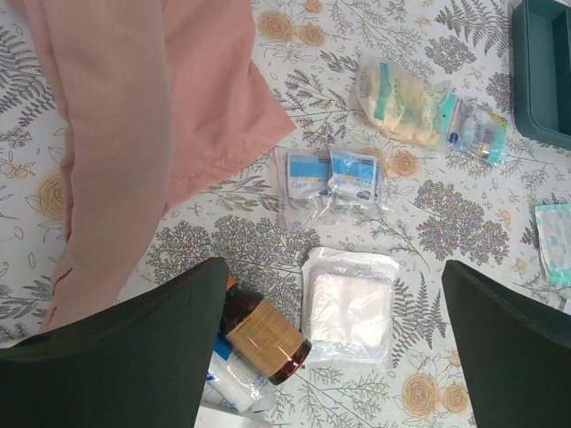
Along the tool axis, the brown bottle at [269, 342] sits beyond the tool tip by 4 cm.
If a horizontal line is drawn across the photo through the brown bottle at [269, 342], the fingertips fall above it.
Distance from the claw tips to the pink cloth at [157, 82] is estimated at 10 cm.
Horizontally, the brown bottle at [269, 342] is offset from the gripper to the left.
